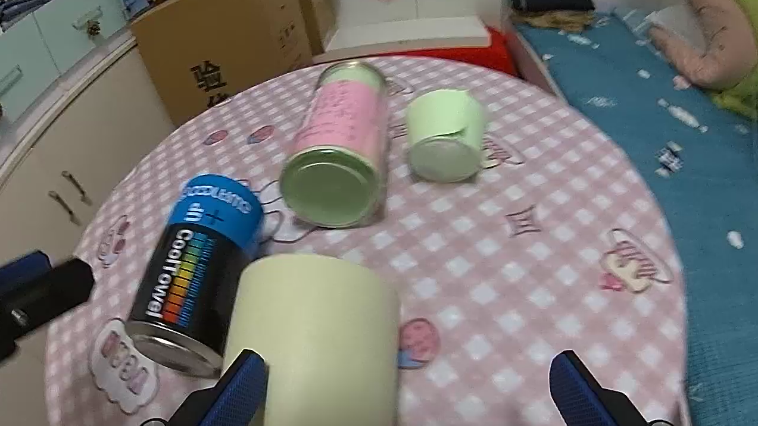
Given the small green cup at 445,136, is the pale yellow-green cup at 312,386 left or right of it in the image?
left

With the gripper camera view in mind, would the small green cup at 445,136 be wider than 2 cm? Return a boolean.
true

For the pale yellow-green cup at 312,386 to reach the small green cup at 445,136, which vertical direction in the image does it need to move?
up

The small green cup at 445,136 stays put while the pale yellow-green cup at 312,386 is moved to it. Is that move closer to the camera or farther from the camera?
farther

